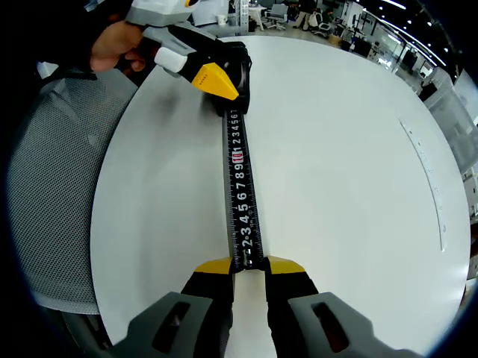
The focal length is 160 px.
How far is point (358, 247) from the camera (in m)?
0.12
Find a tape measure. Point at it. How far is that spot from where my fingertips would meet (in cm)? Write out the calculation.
Where the fingertips would meet: at (249, 256), depth ~ 12.5 cm
Tape measure: at (243, 218), depth ~ 12.7 cm
Forward = object depth - fingertip depth = 12.7 - 12.5 = 0.2 cm
Right of the fingertips ~ -0.5 cm
Down from the fingertips ~ -3.4 cm
Total distance = sqrt(forward**2 + right**2 + down**2) = sqrt(0.2**2 + (-0.5)**2 + (-3.4)**2) = 3.4 cm
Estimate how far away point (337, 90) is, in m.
0.23
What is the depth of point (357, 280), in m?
0.11
